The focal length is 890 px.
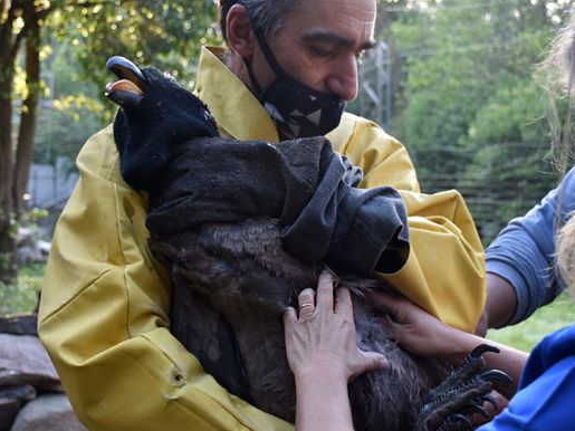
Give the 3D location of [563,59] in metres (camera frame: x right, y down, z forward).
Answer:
(0.49, -0.28, 1.57)

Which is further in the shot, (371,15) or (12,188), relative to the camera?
(12,188)

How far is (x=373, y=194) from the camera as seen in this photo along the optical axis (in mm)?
2063

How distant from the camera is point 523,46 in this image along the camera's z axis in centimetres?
1625

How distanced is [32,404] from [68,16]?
246 inches

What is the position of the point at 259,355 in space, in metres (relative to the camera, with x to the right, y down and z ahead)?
(-0.06, 0.32, 2.04)

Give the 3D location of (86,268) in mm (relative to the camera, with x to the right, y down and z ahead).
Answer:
(-469, 124, 2078)

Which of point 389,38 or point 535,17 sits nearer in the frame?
point 535,17

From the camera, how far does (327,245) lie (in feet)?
6.59

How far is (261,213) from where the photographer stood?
2.08 metres

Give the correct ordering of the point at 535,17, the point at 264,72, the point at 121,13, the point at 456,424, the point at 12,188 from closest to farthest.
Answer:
the point at 456,424
the point at 264,72
the point at 121,13
the point at 12,188
the point at 535,17

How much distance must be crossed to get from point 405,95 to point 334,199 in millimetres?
19995

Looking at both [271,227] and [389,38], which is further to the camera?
[389,38]

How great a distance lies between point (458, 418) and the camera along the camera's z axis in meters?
1.90

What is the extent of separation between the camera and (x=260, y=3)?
247cm

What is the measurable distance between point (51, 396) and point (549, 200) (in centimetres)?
388

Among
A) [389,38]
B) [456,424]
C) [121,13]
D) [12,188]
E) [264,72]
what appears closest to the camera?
[456,424]

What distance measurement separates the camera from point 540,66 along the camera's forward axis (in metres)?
1.93

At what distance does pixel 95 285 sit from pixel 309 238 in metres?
0.50

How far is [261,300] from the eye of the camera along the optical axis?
202 cm

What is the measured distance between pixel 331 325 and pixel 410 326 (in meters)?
0.27

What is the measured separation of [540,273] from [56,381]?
3876 mm

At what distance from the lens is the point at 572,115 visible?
1.99 m
